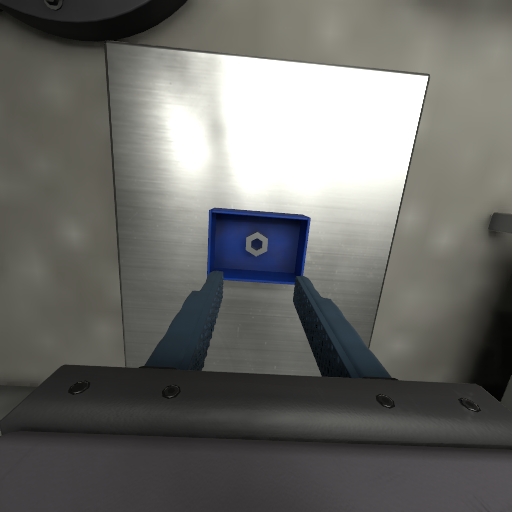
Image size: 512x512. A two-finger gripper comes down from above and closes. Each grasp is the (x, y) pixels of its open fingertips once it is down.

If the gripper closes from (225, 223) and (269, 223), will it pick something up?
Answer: No

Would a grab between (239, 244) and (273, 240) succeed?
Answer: Yes

